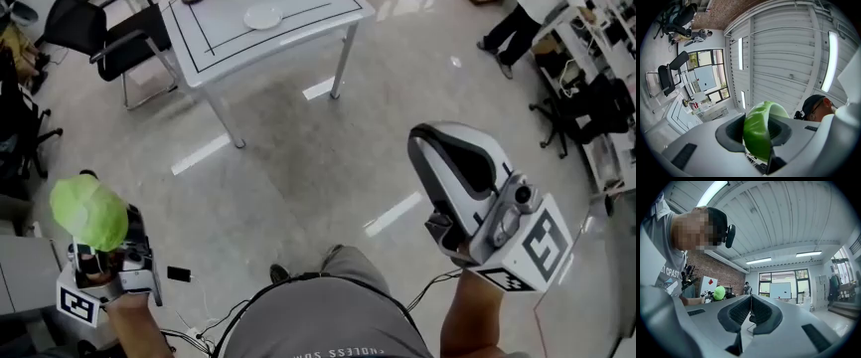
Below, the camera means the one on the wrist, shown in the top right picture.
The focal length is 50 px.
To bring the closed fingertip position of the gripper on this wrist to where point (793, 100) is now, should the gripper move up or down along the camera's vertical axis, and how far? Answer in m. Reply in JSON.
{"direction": "down", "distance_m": 0.311}

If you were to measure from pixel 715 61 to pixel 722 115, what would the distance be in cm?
349.9

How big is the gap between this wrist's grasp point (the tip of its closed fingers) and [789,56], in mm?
1563

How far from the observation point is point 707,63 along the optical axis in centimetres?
221.0

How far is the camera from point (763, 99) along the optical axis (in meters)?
2.12

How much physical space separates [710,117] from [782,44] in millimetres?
4698

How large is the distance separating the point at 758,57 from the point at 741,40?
0.89 metres

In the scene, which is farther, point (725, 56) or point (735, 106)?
point (735, 106)

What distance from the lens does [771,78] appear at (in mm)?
1596

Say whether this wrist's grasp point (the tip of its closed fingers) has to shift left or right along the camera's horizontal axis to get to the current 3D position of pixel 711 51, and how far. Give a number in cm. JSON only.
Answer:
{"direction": "left", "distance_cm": 220.9}

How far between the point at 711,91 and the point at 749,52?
10.417 feet

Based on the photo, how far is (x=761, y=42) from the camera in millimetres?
1342

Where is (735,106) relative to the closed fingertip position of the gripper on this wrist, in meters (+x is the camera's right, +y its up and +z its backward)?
(-1.424, -1.583, -4.278)

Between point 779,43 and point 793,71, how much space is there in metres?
0.82

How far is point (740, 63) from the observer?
5.932 ft

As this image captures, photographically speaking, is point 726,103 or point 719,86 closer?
point 719,86

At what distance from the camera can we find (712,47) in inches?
75.89

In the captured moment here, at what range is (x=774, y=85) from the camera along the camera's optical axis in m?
1.59

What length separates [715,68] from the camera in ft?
8.76

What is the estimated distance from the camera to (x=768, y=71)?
5.163ft

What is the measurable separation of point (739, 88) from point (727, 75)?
1.19m

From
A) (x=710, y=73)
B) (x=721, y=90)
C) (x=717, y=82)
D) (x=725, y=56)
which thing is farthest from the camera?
(x=721, y=90)

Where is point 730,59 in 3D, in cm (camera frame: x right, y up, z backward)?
(-125.8, 174.4, -280.6)

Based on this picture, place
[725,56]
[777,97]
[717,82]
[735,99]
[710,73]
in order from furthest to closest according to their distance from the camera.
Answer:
[735,99], [717,82], [725,56], [710,73], [777,97]

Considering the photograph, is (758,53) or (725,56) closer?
(758,53)

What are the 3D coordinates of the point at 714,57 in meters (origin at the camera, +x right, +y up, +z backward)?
(-2.120, 1.764, -2.395)

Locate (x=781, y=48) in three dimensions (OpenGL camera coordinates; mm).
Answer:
(790, 1030, -1067)
